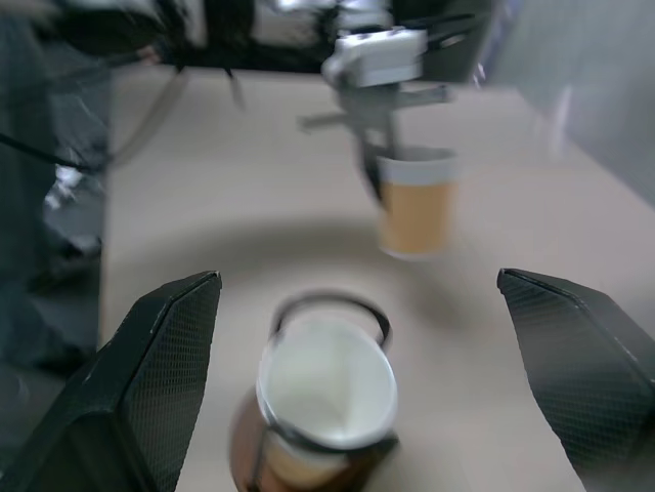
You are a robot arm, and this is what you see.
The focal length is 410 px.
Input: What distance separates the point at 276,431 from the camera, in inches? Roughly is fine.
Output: 8
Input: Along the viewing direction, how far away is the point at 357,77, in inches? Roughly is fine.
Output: 11
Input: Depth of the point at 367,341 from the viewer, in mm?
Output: 242
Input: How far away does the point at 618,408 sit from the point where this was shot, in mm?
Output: 64
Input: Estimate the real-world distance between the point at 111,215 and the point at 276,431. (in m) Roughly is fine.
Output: 0.32
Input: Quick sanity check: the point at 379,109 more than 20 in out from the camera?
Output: No.
